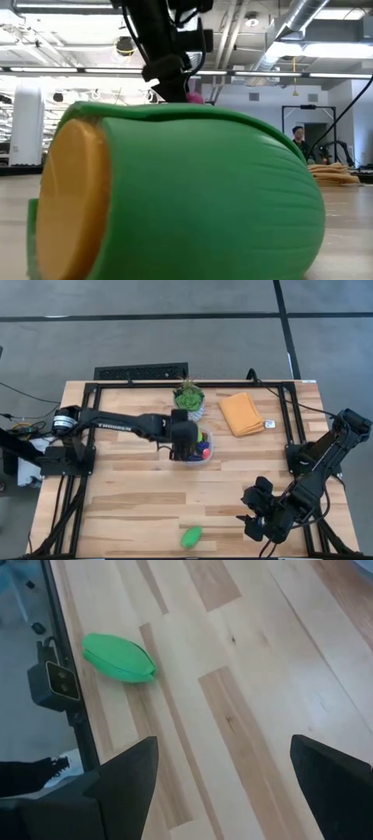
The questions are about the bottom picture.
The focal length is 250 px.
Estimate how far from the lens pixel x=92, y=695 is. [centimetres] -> 32.0 cm
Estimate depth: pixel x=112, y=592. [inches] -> 14.1 in
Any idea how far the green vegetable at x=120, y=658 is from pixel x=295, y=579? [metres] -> 0.224 m
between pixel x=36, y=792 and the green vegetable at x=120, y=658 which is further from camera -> pixel x=36, y=792
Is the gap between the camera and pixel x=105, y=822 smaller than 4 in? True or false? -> true
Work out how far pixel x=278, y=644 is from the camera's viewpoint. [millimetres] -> 275 mm
